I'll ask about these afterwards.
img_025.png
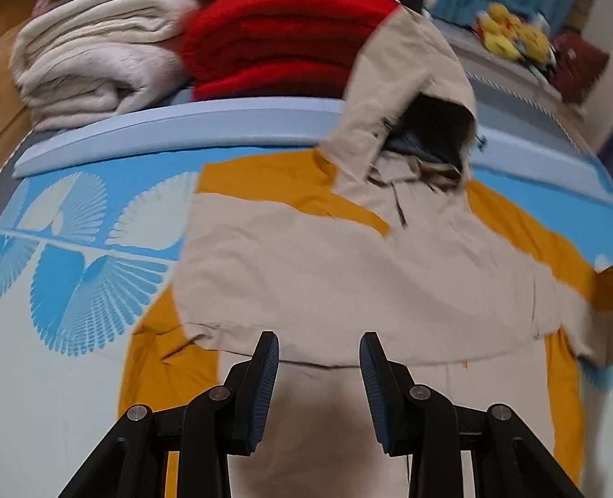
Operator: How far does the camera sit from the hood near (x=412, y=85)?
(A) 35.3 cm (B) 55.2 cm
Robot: (A) 35.3 cm
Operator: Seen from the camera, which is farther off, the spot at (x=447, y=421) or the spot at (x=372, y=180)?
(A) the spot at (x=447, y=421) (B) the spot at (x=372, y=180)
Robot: (B) the spot at (x=372, y=180)
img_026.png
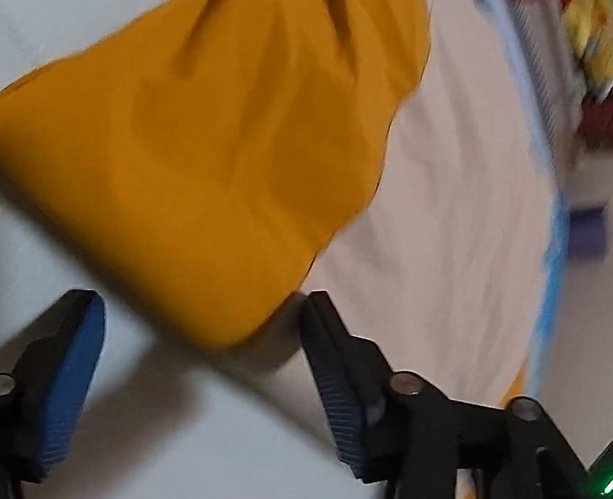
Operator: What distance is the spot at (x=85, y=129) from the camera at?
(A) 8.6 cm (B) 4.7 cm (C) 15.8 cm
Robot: (A) 8.6 cm
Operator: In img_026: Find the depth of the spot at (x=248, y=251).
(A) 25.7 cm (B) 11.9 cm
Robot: (B) 11.9 cm
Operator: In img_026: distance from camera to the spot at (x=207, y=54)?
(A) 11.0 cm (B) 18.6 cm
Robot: (A) 11.0 cm
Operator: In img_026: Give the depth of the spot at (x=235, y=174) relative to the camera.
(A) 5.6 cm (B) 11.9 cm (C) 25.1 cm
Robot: (B) 11.9 cm
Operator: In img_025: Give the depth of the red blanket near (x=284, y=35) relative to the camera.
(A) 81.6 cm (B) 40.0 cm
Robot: (B) 40.0 cm
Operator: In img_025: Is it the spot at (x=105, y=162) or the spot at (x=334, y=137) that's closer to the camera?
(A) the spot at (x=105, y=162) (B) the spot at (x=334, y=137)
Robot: (B) the spot at (x=334, y=137)
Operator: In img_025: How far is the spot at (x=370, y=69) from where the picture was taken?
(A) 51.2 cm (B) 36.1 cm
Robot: (B) 36.1 cm
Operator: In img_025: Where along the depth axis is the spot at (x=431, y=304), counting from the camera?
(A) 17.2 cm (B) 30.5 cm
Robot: (B) 30.5 cm
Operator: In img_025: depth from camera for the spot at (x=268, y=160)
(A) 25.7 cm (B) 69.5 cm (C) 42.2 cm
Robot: (C) 42.2 cm
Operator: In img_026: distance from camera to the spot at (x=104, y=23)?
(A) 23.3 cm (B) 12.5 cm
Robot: (B) 12.5 cm
